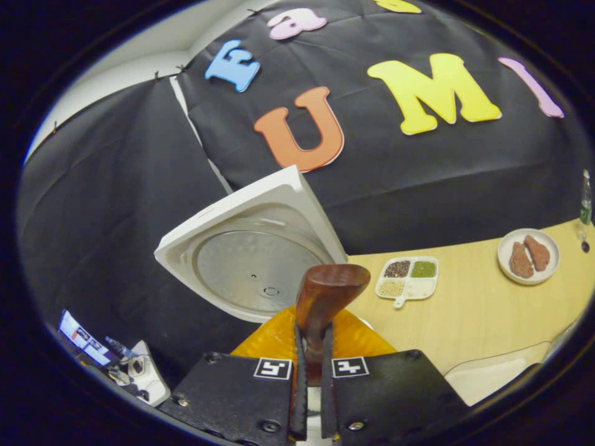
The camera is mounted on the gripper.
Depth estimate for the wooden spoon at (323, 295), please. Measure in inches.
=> 3.0 inches.
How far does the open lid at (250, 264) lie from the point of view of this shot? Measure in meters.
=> 0.212 meters.
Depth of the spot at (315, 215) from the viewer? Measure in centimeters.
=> 15.7 centimeters.
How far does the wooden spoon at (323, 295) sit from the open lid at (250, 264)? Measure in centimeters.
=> 15.3 centimeters.
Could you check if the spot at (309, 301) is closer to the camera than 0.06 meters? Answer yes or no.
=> No.
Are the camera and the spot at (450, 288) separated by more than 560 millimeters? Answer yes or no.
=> No.
